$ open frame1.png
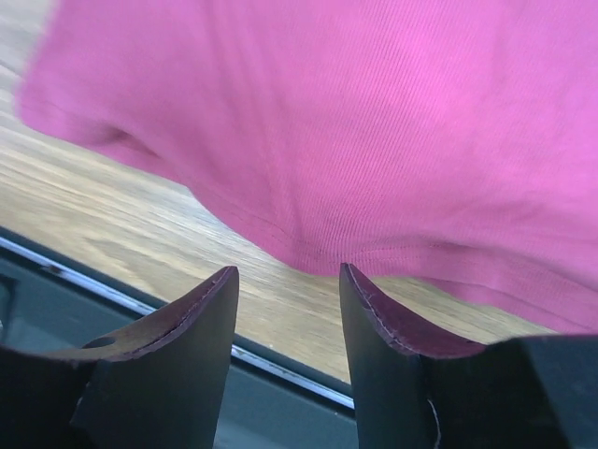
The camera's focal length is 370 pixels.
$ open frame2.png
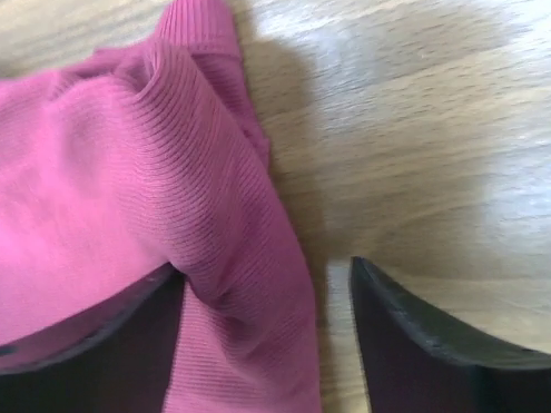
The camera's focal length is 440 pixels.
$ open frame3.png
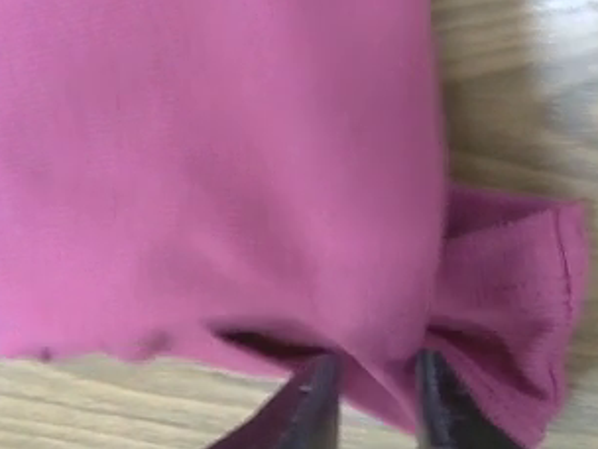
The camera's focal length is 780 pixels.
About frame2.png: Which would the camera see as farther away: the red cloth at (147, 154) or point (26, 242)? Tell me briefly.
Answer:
Point (26, 242).
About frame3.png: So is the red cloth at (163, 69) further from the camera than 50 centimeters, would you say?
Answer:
No.
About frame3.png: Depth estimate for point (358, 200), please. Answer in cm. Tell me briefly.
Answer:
About 17 centimeters from the camera.
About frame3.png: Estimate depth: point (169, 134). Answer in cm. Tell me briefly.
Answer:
Somewhere near 20 centimeters.
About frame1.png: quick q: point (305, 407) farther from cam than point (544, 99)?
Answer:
Yes.
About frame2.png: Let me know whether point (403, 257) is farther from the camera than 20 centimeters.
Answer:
No.
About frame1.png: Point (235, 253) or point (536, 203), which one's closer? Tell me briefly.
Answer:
Point (536, 203), I think.
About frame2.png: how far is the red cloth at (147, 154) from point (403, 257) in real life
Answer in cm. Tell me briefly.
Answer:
Just about 9 centimeters.
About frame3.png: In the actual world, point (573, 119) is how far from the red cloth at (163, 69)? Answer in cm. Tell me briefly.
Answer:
10 centimeters or so.
